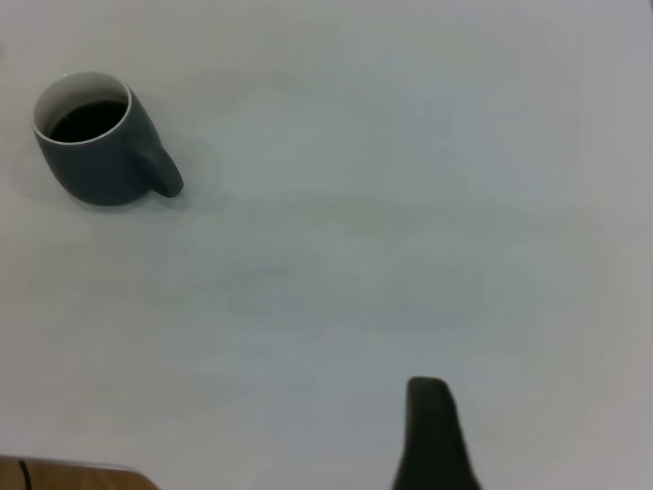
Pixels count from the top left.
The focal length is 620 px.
Q1. What width must the gripper clear to close on the cup?
(1) 0.162m
(2) 0.093m
A1. (2) 0.093m

Q2. From this vantage point, how far off is the cup?
(1) 0.344m
(2) 0.503m
A2. (2) 0.503m

